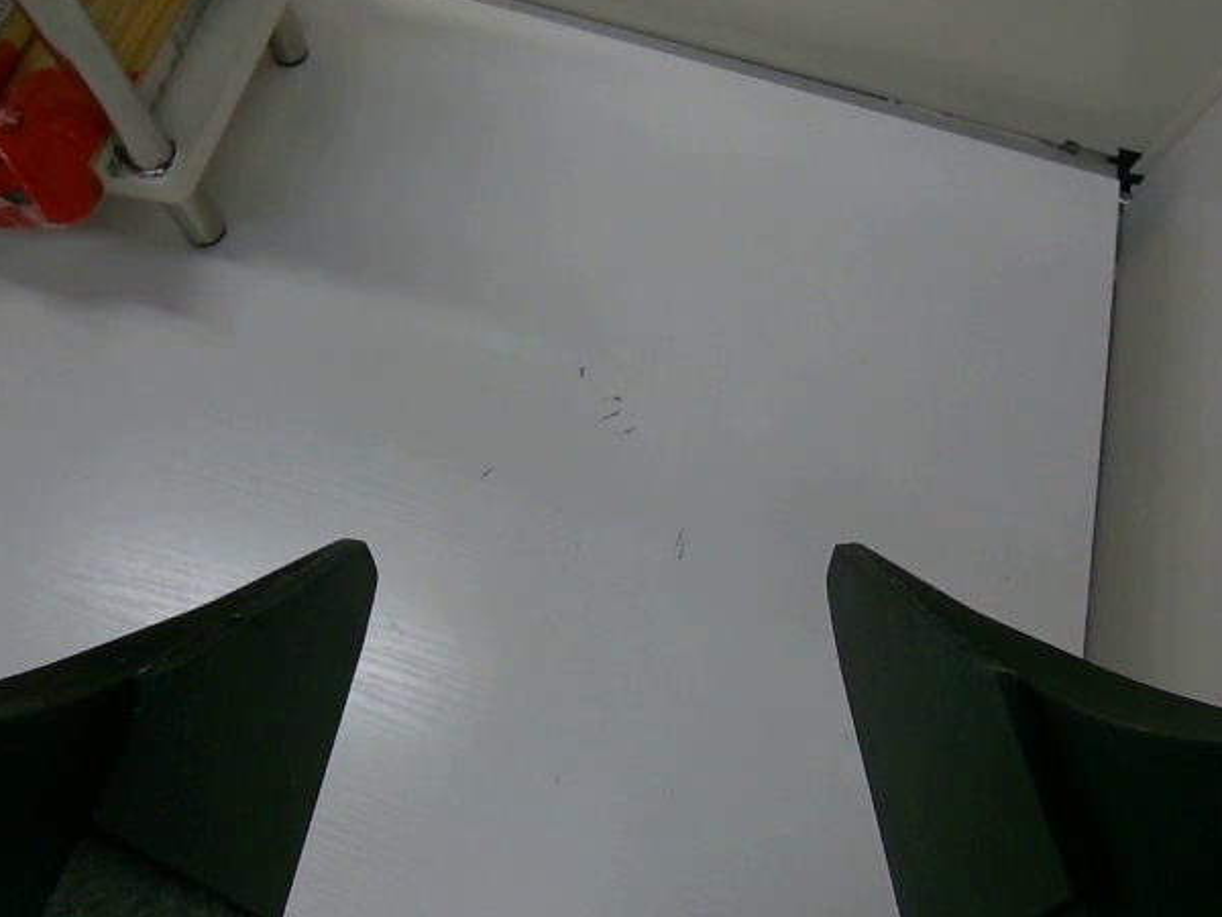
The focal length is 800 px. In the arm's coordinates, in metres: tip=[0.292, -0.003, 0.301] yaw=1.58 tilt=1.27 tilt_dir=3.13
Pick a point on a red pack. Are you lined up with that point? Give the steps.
Red pack: at (21, 139)
Spot straight below the gripper: (586, 713)
Gap right in the picture ≈ -0.287 m
Gap up in the picture ≈ 0.256 m
Picture right, in the arm's axes = (cos(yaw), sin(yaw)) = (cos(1.58), sin(1.58)) = (-0.009, 1.000)
Picture up, in the arm's axes = (-sin(yaw), cos(yaw)) = (-1.000, -0.009)
Move = gap right · picture right + gap up · picture up = -0.287 · (-0.009, 1.000) + 0.256 · (-1.000, -0.009) = (-0.253, -0.289) m
Target = tip + move = (0.292, -0.003) + (-0.253, -0.289) = (0.039, -0.292) m
Distance to move = √((-0.253)² + (-0.289)²) = 0.384 m
Lined up (within 0.02 m)? 0.384 ≥ 0.02, so no
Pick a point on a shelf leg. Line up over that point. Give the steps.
Shelf leg: at (157, 162)
Spot straight below the gripper: (586, 713)
Gap right in the picture ≈ -0.245 m
Gap up in the picture ≈ 0.281 m
Picture right, in the arm's axes = (cos(yaw), sin(yaw)) = (cos(1.58), sin(1.58)) = (-0.009, 1.000)
Picture up, in the arm's axes = (-sin(yaw), cos(yaw)) = (-1.000, -0.009)
Move = gap right · picture right + gap up · picture up = -0.245 · (-0.009, 1.000) + 0.281 · (-1.000, -0.009) = (-0.279, -0.248) m
Target = tip + move = (0.292, -0.003) + (-0.279, -0.248) = (0.013, -0.251) m
Distance to move = √((-0.279)² + (-0.248)²) = 0.373 m
Lined up before moving (within 0.02 m)? 0.373 ≥ 0.02, so no
